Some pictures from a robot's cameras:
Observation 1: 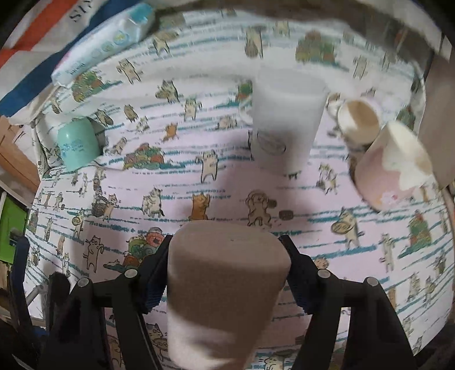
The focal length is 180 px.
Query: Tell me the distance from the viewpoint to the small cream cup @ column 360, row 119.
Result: About 24.9cm.
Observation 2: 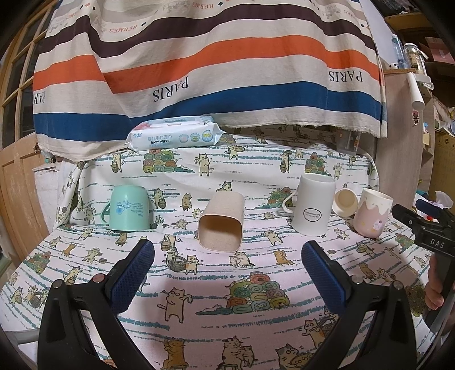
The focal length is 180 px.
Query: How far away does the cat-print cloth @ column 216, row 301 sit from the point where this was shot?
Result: About 17.8cm.
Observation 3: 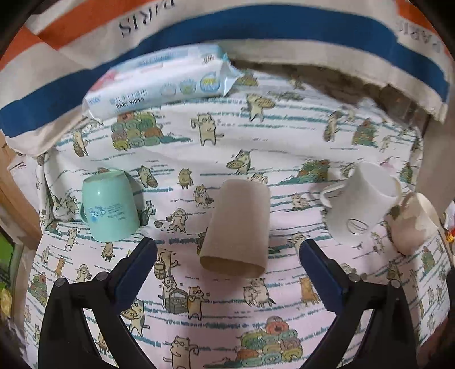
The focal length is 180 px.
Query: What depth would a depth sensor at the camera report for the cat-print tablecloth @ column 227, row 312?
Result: About 16.3cm.
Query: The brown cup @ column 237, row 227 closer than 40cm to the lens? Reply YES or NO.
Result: YES.
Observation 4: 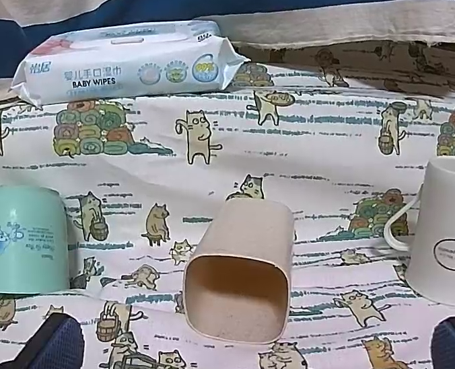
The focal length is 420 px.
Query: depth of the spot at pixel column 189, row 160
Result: About 39.0cm.
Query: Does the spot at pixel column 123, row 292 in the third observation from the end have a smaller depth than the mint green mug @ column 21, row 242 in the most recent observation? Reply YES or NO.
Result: YES.
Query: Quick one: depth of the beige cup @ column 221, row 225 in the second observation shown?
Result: About 30.7cm.
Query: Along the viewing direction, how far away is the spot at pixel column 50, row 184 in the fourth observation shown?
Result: About 37.1cm.
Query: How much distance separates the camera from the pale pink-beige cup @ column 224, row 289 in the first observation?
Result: About 7.4cm.
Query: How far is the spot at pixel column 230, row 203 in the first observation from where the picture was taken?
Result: About 20.7cm.
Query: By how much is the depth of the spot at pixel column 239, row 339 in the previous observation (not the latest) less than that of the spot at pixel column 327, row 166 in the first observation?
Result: 7.7cm.
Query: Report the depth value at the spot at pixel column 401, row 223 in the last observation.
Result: About 44.5cm.
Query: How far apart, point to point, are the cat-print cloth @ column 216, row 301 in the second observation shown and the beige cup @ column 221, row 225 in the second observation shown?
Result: About 14.7cm.
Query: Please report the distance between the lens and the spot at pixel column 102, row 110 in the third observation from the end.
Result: About 29.6cm.
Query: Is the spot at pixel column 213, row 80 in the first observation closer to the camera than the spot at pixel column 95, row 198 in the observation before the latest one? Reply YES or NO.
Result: NO.
